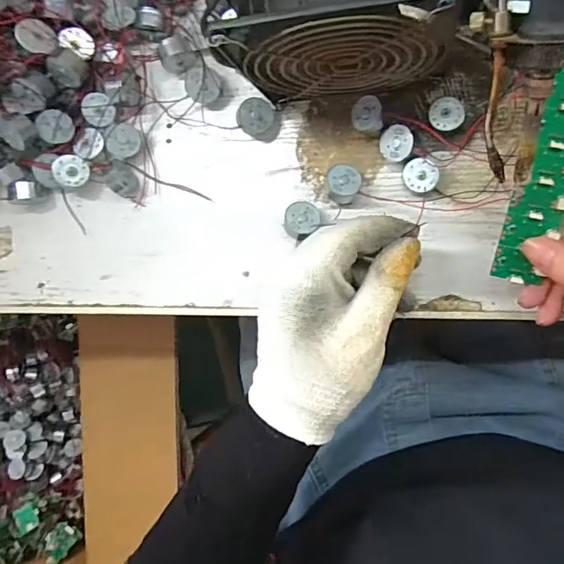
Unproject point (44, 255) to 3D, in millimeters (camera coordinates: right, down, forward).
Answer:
(-177, -23, 383)

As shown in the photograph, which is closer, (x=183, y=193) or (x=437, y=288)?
(x=437, y=288)

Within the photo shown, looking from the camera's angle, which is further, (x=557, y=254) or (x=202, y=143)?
(x=202, y=143)

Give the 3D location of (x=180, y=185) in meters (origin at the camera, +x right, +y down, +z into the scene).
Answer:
(-0.072, -0.073, 0.352)

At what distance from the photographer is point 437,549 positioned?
31.3 centimetres

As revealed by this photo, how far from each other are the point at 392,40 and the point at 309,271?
0.417ft

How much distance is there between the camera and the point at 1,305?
1.292 ft

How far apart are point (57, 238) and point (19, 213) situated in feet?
0.114

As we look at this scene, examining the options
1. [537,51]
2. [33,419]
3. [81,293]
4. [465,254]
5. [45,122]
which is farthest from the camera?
[33,419]

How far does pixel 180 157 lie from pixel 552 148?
25.1cm

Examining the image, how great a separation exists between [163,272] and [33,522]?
0.478m

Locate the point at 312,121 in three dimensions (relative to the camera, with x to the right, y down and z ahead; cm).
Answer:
(2.3, -11.5, 32.2)

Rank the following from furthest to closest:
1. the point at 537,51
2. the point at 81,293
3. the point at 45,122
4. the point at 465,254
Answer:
the point at 81,293, the point at 45,122, the point at 465,254, the point at 537,51

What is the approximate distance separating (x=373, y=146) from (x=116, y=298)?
0.221m

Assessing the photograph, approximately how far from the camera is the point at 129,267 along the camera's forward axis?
0.363 metres

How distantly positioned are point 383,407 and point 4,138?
363 millimetres

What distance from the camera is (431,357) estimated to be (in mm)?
501

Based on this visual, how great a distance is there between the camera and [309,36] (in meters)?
0.222

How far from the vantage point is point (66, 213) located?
0.371m

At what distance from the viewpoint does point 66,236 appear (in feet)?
1.219

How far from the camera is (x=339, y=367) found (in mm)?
246

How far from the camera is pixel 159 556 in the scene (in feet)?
1.236

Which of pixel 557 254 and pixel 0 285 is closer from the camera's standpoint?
pixel 557 254
